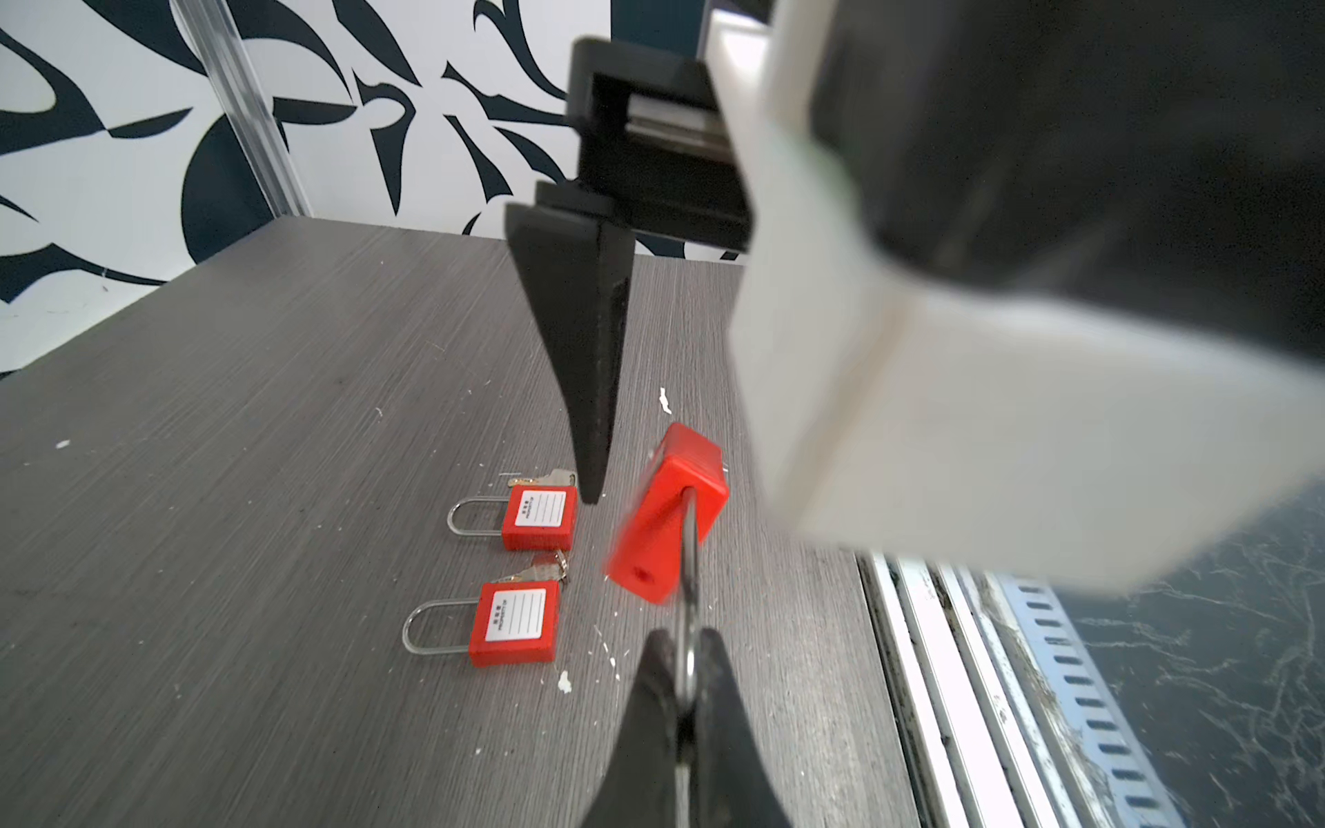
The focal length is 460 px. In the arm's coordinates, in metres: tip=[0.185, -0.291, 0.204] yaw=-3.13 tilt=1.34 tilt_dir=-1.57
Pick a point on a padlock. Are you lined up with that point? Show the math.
Padlock: pixel (513, 636)
Spot straight below the gripper: (676, 663)
Offset right in the image ≈ -0.083 m
Offset up in the image ≈ 0.081 m
Image right, in the arm's axes = (cos(yaw), sin(yaw)) = (cos(-3.13), sin(-3.13)) = (-1.000, -0.012)
Image up, in the arm's axes = (-sin(yaw), cos(yaw)) = (0.012, -1.000)
Move = offset right · image right + offset up · image up = -0.083 · (-1.000, -0.012) + 0.081 · (0.012, -1.000) = (0.084, -0.080) m
Target = tip + move = (0.185, -0.291) + (0.084, -0.080) = (0.269, -0.371) m
Length of the move = √(0.084² + (-0.080)²) = 0.116 m
Lined up (within 0.02 m)? 0.116 ≥ 0.02, so no
